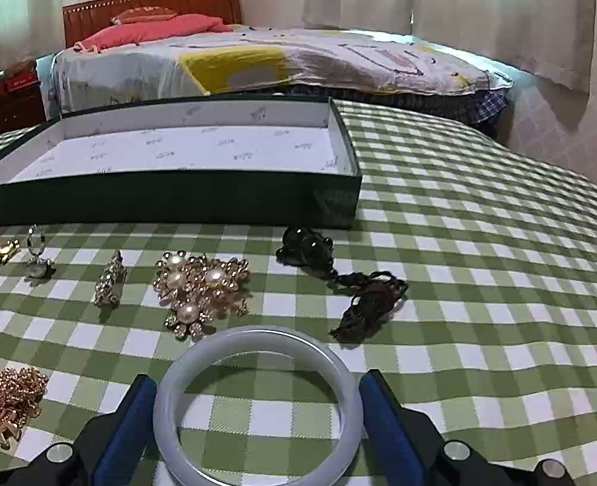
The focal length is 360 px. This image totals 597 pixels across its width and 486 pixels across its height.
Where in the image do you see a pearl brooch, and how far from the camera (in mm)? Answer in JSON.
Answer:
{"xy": [202, 291], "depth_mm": 154}

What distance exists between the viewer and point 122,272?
0.174 metres

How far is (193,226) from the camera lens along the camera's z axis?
215 mm

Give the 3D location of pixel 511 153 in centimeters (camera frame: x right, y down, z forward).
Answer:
(28.9, -12.8, 41.9)

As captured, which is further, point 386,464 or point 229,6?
point 229,6

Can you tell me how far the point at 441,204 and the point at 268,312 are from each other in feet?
0.561

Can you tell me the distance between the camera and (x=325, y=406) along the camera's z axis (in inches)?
4.78

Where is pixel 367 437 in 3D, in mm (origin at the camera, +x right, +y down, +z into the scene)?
(25, 66, 111)

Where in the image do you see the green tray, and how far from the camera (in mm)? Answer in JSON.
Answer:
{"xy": [149, 196], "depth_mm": 204}

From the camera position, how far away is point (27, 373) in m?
0.112

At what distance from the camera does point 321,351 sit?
0.127m

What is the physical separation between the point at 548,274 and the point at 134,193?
0.270 metres

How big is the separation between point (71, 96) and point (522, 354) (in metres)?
1.866

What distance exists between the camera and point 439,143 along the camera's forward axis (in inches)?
15.47

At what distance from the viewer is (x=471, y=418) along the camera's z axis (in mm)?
117

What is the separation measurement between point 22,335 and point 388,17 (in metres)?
1.986

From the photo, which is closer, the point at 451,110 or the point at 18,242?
the point at 18,242

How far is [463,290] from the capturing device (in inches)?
7.08

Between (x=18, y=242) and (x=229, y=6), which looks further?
(x=229, y=6)

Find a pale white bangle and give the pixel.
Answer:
(258, 418)
